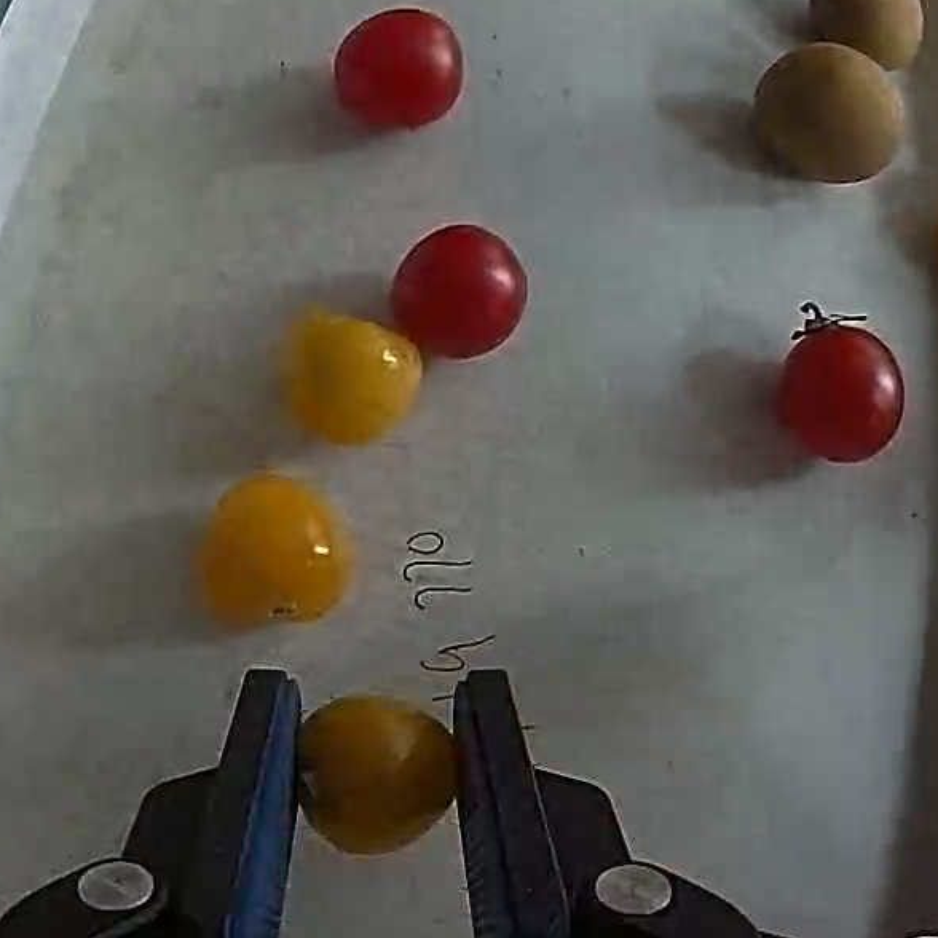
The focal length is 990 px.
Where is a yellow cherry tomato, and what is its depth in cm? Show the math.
Position in the image: (275, 555)
Edges: (200, 550), (351, 550)
Size in the image = 351 − 200 = 151 px
Actual size ≈ 2.1 cm
Distance = focal length × actual size ÷ size in the image = 990 × 2.1 ÷ 151 = 13.8 cm
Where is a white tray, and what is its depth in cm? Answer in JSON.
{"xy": [745, 635], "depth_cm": 14.6}
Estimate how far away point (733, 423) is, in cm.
15.5
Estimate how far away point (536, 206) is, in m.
0.16
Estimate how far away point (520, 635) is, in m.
0.14
